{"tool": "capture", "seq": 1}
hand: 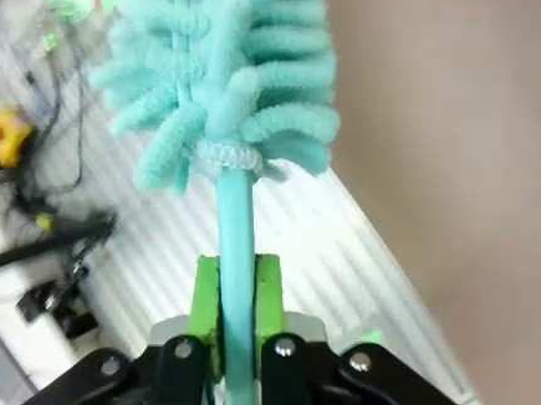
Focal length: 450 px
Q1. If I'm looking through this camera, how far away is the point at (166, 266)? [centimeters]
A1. 67.0 cm

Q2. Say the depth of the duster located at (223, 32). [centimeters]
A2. 10.5 cm

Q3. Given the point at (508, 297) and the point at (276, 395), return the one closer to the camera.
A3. The point at (276, 395)

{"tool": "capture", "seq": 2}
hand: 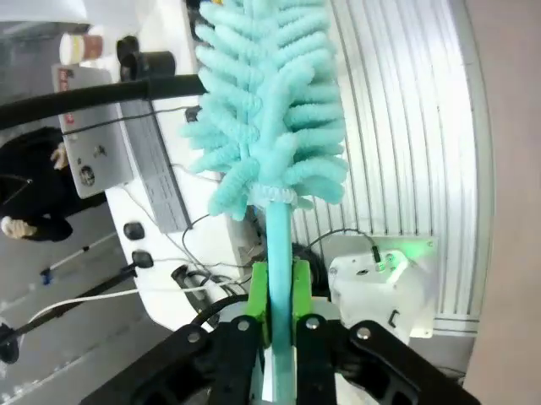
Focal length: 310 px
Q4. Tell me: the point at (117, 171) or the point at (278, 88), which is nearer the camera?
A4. The point at (278, 88)

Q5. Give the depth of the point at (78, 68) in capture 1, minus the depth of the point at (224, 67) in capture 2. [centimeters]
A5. 54.7 cm

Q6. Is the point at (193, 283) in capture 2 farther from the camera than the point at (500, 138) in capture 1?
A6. Yes

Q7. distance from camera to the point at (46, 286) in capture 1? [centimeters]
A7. 66.1 cm

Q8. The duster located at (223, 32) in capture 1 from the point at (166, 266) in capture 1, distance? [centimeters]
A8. 60.0 cm

